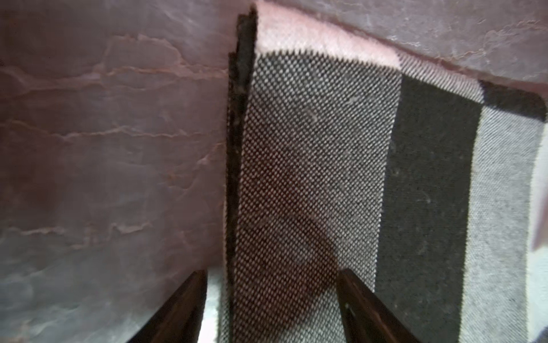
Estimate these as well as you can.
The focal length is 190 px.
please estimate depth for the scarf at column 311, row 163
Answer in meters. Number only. 0.089
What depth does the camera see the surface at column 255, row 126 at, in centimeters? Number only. 8.3
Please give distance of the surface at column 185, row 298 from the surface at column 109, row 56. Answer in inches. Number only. 3.9
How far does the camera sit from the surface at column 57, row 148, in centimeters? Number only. 7.6
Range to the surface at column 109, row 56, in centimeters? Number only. 8.1
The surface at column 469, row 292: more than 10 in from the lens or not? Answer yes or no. No
